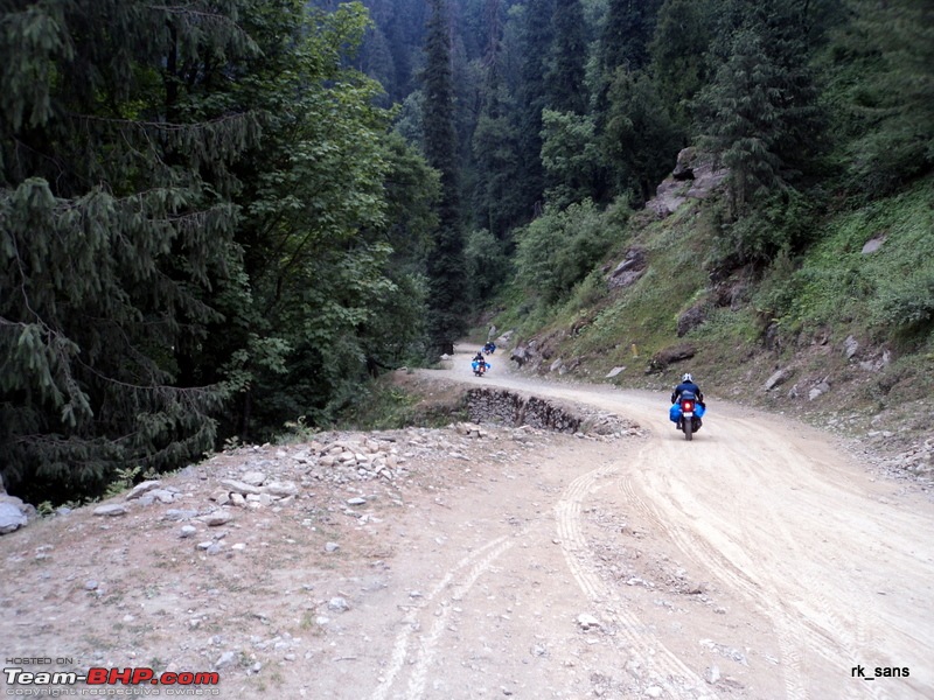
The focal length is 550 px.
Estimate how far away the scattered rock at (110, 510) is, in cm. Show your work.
Opposite edges: (93, 510), (128, 510)
Actual size ≈ 32.3 cm
Size in the image = 128 - 93 = 35 px
Depth = focal length × actual size / size in the image = 550 × 32.3 / 35 = 507.6 cm
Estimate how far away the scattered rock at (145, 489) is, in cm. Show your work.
Opposite edges: (125, 499), (160, 481)
Actual size ≈ 39.2 cm
Size in the image = √((160 - 125)² + (499 - 481)²) = 39 px
Depth = focal length × actual size / size in the image = 550 × 39.2 / 39 = 552.8 cm
